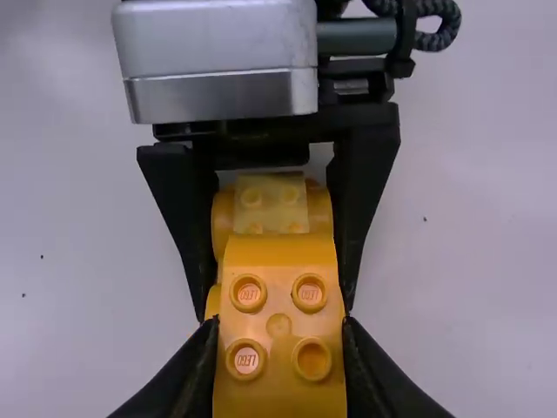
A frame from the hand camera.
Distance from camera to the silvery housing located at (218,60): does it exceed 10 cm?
no
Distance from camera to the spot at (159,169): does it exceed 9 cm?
yes
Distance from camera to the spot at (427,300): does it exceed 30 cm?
no
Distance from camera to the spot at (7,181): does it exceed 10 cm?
yes
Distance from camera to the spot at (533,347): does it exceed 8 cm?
yes
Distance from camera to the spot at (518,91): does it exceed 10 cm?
yes
